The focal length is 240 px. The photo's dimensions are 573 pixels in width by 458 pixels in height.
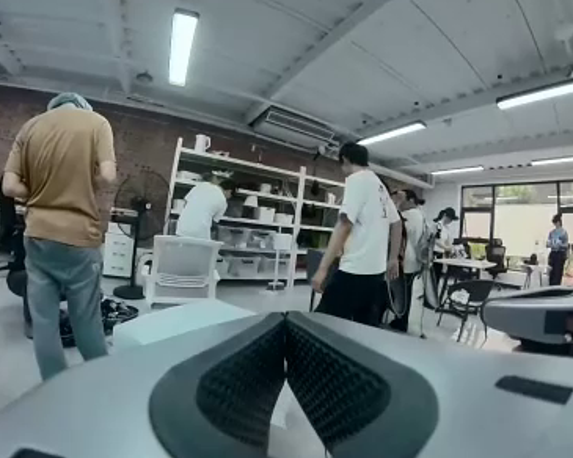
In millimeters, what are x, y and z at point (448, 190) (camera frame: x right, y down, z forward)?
(4337, -942, 5609)

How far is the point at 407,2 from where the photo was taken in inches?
50.69

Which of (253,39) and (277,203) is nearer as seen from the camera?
(253,39)

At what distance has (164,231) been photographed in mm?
2976

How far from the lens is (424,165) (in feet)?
16.533

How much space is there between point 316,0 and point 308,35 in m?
0.439

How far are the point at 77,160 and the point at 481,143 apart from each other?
577.4cm

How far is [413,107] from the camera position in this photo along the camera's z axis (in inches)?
117.06

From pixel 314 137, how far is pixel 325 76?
55.21 inches

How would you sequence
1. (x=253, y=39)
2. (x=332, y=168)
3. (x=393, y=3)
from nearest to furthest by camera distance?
1. (x=393, y=3)
2. (x=253, y=39)
3. (x=332, y=168)

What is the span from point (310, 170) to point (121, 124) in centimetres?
344.8

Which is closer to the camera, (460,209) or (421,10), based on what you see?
(421,10)

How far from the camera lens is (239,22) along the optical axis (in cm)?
175.7

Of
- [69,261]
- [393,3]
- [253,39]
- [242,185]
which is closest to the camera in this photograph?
[69,261]

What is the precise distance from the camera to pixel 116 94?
2.842m

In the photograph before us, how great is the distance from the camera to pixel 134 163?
10.379ft

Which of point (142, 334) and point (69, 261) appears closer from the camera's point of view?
point (142, 334)

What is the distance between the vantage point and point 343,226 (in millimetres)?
1317

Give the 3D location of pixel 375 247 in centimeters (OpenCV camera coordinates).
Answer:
(51.6, 11.0, 133.3)

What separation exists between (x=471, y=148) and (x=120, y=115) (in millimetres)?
6569

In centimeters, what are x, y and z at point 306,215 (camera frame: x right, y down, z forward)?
(36.1, -23.3, 418.7)

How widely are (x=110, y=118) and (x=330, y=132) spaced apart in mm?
3636

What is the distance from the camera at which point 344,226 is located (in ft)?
4.313
